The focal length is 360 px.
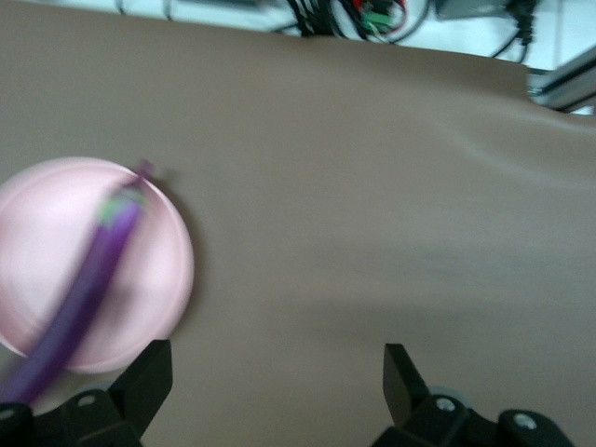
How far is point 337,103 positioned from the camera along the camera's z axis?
1.277ft

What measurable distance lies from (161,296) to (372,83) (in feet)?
1.034

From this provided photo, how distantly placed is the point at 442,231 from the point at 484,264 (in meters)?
0.059

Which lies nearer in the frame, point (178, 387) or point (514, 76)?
point (178, 387)

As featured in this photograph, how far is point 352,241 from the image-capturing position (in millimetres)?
383

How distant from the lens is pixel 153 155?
0.371 m

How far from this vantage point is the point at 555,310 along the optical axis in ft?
1.307

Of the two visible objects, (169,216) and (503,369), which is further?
(503,369)

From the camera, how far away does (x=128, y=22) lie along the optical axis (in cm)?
37.6

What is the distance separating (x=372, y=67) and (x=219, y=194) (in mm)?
217

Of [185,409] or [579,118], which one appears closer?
[185,409]

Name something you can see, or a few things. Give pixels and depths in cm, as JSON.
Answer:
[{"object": "pink plate", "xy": [47, 213], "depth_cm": 35.3}]

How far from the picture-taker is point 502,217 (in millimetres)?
398

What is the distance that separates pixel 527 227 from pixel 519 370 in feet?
0.515

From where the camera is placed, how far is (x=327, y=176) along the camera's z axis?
0.384m

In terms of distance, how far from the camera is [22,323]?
0.340 m

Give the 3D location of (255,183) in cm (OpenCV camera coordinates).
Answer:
(-4.7, -4.6, 37.8)

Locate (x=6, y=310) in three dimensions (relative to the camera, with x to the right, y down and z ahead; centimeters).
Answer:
(-27.7, 7.8, 33.7)
